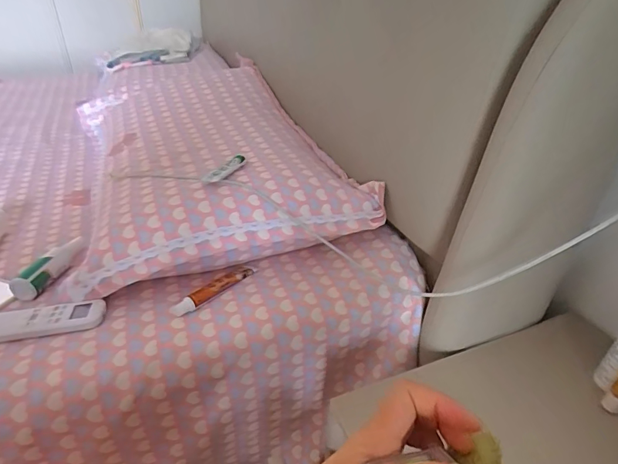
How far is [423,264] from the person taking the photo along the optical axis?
550mm

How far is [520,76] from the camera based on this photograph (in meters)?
0.342

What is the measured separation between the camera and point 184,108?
2.657ft

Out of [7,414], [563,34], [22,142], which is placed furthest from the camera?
[22,142]

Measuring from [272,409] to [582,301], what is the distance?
1.366 feet

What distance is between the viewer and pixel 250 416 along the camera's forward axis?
500 mm

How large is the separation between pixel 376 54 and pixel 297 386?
112.9 centimetres

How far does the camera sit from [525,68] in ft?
1.107

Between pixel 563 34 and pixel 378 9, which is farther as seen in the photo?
pixel 378 9

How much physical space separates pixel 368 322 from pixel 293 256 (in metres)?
0.143

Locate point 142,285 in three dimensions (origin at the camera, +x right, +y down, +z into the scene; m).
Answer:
(-0.216, 0.069, 0.523)

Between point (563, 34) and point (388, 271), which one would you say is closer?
point (563, 34)

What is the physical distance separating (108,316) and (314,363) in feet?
0.826

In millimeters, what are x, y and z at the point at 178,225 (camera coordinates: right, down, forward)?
(-160, -7, 494)

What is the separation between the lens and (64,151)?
895 millimetres

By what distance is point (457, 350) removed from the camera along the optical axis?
1.599ft

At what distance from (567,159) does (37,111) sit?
1.204m

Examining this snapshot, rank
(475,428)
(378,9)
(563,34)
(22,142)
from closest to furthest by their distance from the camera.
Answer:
(475,428), (563,34), (22,142), (378,9)

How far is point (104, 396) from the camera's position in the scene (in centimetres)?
40.8

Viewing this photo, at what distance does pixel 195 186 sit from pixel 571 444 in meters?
0.505

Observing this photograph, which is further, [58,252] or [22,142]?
[22,142]

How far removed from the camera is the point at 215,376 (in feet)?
1.450

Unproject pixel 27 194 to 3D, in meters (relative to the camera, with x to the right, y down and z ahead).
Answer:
(-0.510, -0.067, 0.732)
